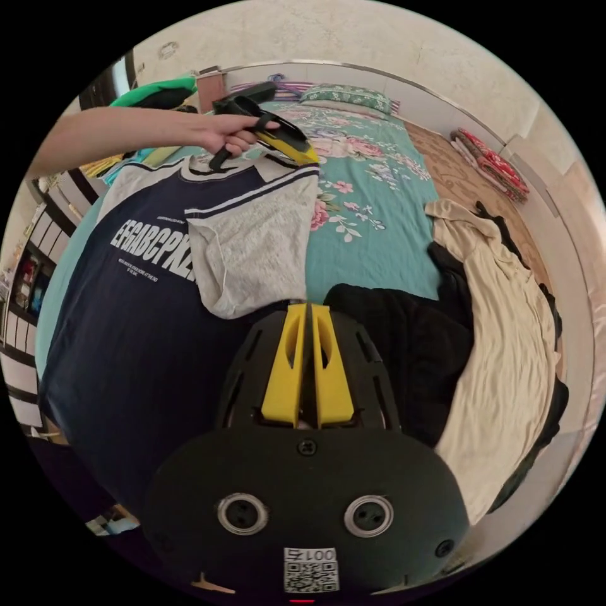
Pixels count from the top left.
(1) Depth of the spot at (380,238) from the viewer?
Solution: 24.3 cm
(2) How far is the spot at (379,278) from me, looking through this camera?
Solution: 22.0 cm
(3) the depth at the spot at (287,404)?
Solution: 6.2 cm
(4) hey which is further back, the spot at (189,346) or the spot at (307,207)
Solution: the spot at (307,207)
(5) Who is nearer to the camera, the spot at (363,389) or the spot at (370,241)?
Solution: the spot at (363,389)
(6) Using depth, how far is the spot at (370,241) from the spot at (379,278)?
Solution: 6.1 cm
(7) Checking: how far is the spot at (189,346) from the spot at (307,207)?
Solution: 23.9 cm
